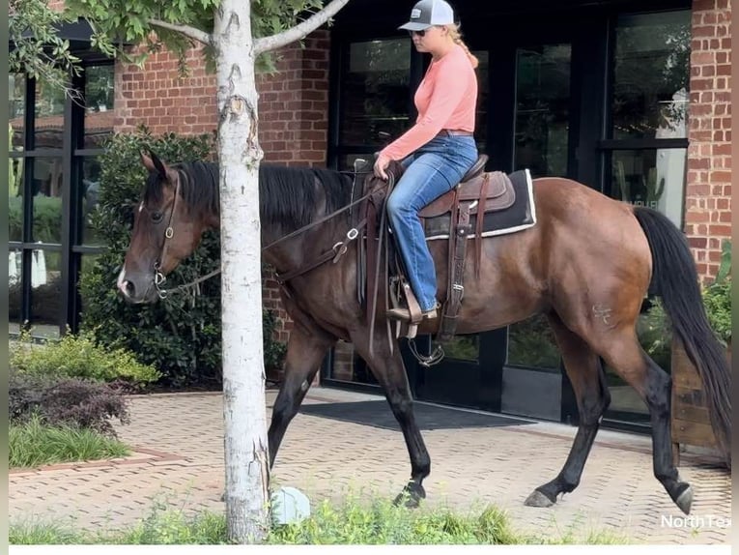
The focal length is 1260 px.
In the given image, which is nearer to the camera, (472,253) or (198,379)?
(472,253)

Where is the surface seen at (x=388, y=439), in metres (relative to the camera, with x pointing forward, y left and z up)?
(9.41, -0.14, -1.21)

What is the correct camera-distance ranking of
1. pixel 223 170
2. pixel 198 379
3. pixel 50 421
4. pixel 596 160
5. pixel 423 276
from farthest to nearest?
pixel 198 379 > pixel 596 160 > pixel 50 421 > pixel 423 276 > pixel 223 170

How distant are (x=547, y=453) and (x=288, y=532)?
3.50 metres

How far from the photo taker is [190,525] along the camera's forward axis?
607 cm

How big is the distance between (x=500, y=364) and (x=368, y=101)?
2.96m

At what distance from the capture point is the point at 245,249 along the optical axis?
5.82 meters

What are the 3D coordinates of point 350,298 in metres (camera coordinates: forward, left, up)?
(7.04, 0.11, -0.12)

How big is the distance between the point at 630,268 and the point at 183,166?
2566 mm

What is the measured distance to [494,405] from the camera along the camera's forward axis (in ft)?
35.1

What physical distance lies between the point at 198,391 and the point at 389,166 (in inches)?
218

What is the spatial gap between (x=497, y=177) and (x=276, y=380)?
5.65 meters

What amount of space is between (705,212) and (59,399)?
4.63m

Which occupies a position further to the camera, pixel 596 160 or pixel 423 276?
pixel 596 160

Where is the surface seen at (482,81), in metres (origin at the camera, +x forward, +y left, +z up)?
(10.86, -0.98, 1.69)

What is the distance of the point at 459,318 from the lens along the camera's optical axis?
23.7ft

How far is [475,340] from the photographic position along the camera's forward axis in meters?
10.9

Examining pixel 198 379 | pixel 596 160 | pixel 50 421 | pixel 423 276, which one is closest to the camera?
pixel 423 276

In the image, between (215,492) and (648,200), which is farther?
(648,200)

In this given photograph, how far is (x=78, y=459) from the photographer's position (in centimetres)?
818

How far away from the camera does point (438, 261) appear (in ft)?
23.5

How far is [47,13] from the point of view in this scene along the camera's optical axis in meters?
8.07

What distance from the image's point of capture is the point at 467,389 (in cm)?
1093
